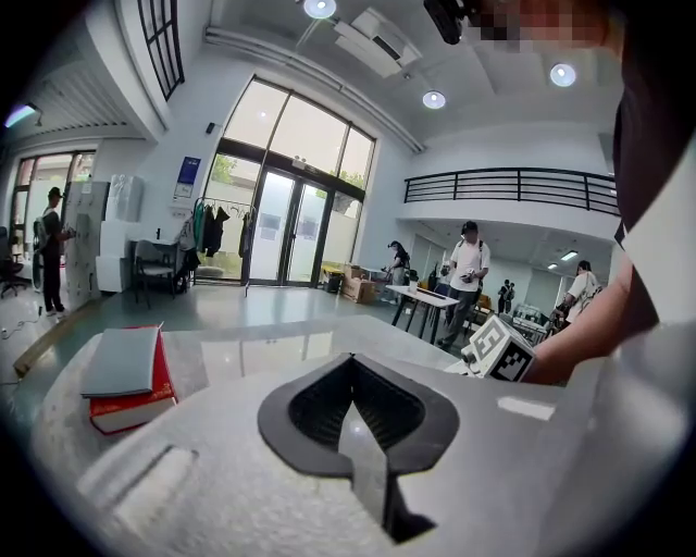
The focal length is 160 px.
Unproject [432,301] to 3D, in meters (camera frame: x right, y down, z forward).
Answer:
(0.791, 0.265, 1.464)

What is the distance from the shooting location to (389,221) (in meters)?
4.462

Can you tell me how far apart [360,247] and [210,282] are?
3372mm

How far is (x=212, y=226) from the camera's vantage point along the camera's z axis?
6.733 ft

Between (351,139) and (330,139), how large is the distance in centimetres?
66.5

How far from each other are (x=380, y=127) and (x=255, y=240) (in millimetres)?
4284

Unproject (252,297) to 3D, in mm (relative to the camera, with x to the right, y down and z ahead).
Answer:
(-1628, 393, 2526)

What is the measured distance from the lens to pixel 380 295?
4.155m

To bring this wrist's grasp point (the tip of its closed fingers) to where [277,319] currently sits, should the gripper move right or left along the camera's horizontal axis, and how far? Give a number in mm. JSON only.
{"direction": "left", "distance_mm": 978}

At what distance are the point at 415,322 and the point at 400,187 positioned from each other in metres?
3.797

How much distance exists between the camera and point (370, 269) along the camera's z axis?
409.8cm

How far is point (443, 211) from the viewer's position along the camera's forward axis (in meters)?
3.615

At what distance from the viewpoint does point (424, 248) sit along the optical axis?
5714 mm

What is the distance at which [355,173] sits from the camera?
3.811 meters

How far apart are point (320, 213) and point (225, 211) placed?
1933 mm

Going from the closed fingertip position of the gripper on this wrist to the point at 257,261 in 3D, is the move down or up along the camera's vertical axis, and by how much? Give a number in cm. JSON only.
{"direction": "up", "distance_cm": 30.5}

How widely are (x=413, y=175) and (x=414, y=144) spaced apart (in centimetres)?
97.6

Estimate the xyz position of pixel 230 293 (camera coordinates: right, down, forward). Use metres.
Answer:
(-2.022, 0.321, 2.421)

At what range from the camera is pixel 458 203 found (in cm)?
331.5

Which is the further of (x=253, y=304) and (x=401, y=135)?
(x=401, y=135)

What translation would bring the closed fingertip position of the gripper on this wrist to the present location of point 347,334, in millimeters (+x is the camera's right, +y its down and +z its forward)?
(-16, 191, 531)

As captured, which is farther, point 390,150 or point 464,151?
point 390,150

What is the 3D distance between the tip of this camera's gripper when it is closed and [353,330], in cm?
61.1

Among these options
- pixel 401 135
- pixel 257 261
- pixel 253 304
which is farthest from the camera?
pixel 401 135

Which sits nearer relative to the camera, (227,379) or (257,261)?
(227,379)

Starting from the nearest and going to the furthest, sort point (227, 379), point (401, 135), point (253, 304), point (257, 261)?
point (227, 379), point (253, 304), point (257, 261), point (401, 135)

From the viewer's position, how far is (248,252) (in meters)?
2.837
